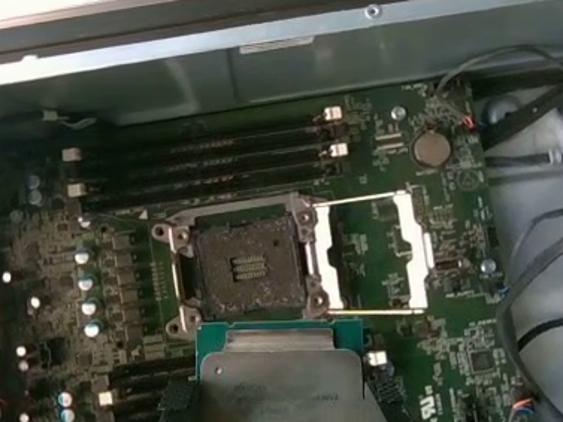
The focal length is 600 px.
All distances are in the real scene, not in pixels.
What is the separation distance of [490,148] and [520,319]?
10.2cm

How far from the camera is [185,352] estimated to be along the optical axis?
1.106 ft

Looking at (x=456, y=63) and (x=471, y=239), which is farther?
(x=471, y=239)

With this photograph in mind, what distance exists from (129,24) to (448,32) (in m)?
0.14

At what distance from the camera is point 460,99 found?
346 millimetres

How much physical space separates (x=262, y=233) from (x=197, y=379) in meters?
0.18

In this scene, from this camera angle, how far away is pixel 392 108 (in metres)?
0.34

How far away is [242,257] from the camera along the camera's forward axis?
33.8 cm

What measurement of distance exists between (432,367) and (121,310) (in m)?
0.18

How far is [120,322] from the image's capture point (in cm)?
33.6

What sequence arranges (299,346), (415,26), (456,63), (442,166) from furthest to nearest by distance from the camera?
(442,166), (456,63), (415,26), (299,346)

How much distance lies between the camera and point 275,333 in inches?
6.59

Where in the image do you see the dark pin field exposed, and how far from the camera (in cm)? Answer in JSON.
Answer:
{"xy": [247, 263], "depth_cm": 33.8}

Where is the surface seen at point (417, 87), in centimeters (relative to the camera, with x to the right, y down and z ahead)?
(7.9, -7.2, 34.6)

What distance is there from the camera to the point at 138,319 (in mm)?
334

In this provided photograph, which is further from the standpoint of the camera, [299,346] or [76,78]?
[76,78]

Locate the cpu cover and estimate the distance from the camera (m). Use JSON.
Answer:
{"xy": [377, 246], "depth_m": 0.343}

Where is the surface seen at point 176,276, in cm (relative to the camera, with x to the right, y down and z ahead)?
(-5.9, 3.7, 33.2)

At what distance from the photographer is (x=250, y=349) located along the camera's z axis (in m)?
0.16
